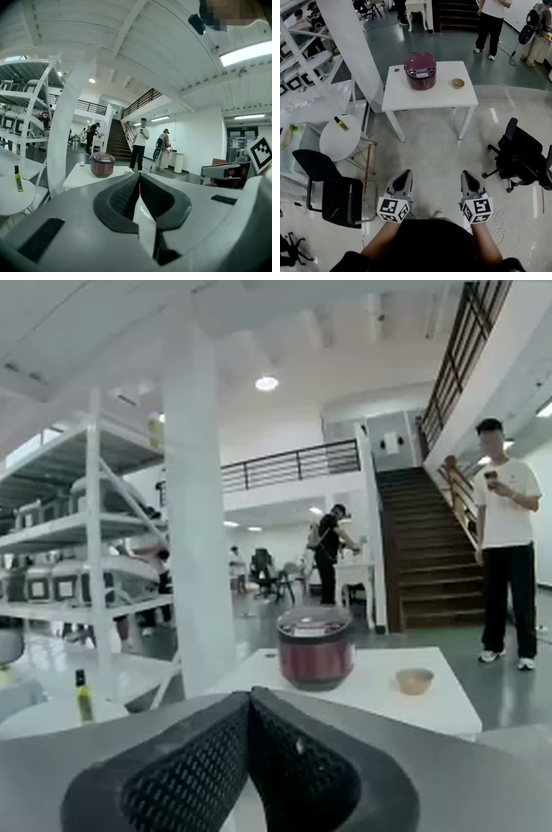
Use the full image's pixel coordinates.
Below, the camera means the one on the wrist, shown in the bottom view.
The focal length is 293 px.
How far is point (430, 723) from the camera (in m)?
0.600
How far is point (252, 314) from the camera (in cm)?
152.2
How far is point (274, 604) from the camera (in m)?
5.710
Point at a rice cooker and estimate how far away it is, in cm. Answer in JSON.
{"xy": [314, 647], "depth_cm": 81.7}
